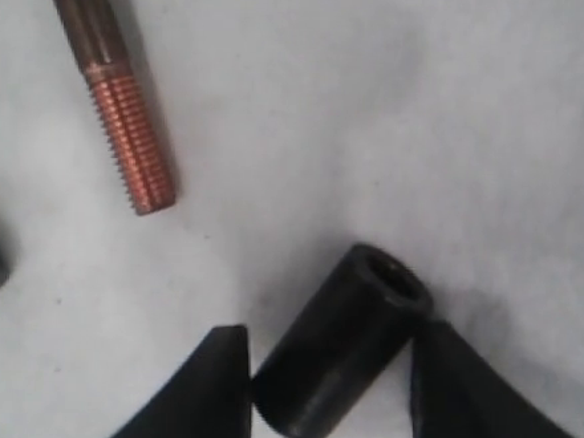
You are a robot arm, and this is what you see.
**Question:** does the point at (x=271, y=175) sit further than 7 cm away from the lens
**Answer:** Yep.

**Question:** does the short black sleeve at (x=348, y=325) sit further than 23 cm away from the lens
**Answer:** Nope.

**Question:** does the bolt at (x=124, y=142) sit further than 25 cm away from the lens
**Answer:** Nope.

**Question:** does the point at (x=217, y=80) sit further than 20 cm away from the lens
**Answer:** Nope.

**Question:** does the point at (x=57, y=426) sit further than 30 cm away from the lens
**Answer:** Nope.

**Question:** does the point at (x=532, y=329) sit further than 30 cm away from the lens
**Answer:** Nope.

